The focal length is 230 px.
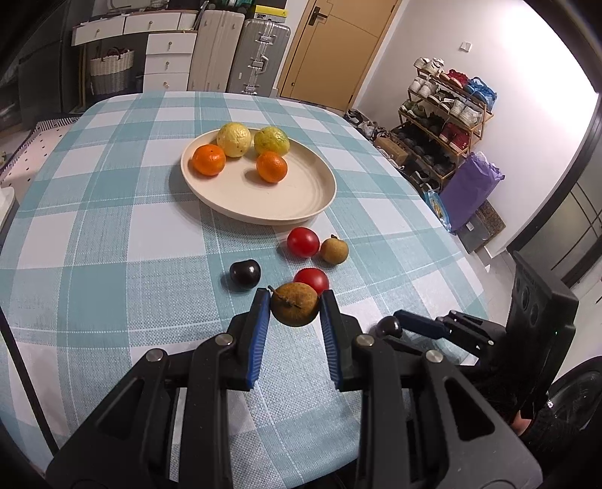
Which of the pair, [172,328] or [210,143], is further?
[210,143]

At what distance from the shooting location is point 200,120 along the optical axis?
41.8cm

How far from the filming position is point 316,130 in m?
0.550

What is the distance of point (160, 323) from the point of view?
0.544 feet

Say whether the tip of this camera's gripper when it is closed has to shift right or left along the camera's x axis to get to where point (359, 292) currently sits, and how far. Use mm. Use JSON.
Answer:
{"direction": "right", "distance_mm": 75}

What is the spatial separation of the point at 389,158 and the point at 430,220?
1.541 metres

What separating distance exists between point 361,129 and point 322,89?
98.2cm

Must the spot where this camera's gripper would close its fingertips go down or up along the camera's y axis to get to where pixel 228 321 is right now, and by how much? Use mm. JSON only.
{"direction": "down", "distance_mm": 42}

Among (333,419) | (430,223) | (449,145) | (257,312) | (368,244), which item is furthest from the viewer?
(449,145)

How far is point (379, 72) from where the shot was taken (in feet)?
8.081

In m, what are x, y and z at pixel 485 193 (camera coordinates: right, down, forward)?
(1.423, -0.316, 1.281)

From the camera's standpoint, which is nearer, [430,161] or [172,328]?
[172,328]

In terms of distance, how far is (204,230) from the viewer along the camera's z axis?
0.246 m

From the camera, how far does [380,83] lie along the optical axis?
2488mm

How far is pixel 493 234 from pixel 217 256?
1.993 m

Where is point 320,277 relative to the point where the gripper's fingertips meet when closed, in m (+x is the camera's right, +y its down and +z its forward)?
(0.024, 0.005, 0.087)

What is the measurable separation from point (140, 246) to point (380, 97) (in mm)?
3257

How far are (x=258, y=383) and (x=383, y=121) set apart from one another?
10.156 feet

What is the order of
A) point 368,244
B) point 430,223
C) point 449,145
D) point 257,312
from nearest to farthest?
point 257,312
point 368,244
point 430,223
point 449,145

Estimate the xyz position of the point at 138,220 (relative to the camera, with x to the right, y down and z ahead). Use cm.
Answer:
(-18.1, -1.8, 22.2)

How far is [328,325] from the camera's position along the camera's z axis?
3.58 inches

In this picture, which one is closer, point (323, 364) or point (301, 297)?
point (301, 297)

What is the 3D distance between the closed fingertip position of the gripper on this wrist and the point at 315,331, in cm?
10.1

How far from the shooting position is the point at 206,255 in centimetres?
22.7

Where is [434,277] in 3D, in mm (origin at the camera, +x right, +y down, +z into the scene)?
(227, 69, 325)

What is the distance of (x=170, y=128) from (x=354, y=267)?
0.410m

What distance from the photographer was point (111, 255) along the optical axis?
0.603ft
